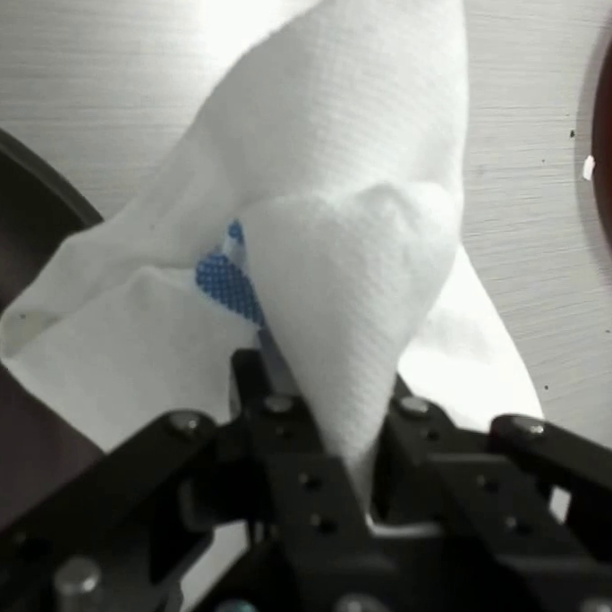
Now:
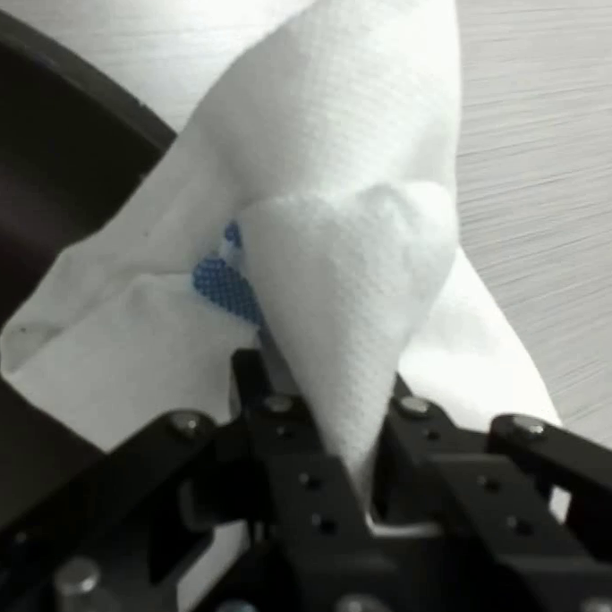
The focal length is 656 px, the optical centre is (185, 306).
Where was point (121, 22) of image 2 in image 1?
[70, 99]
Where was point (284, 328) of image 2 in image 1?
moved
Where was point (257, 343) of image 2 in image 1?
moved
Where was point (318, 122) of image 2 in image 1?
moved
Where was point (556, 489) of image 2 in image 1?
on the gripper
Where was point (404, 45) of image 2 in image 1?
moved
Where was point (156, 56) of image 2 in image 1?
[94, 126]
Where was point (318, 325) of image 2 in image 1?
moved
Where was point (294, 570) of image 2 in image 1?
on the gripper
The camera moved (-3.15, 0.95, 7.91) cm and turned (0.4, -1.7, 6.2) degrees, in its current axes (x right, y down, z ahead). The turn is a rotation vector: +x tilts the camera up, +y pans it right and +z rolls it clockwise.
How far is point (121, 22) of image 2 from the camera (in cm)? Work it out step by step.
Same point in image 1: (70, 99)
Lens distortion: small
With the camera's turn undone = (70, 99) rotated by (-0.4, 1.7, -6.2) degrees = (69, 118)
Shift in y = 118 - 22 = 96 px
Pixels from centre = 118 - 306 = -188 px
Depth = (focal length * move down - pixels from centre * move ahead) / shift = (656 * 0.95 - (-188) * 7.91) / 96 = (623.2 - (-1487.08)) / 96 = 2110.28 / 96 = 22.0 cm
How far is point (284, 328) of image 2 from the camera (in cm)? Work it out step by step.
Same point in image 1: it moved, so can't triangulate
Depth by eye ~ 13.7 cm
